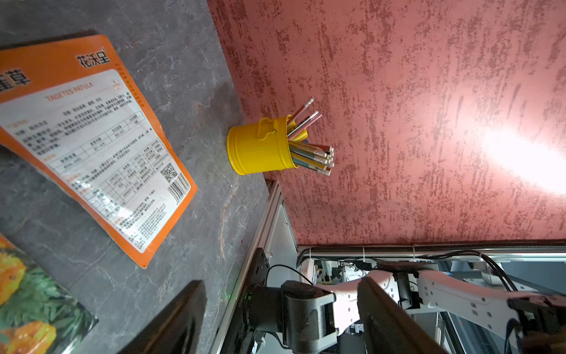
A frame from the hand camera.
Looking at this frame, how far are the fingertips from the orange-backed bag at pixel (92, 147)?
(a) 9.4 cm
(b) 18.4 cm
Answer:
(b) 18.4 cm
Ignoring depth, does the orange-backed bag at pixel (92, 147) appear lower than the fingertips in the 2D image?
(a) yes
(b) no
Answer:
(b) no
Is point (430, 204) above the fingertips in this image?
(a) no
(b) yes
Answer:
(b) yes
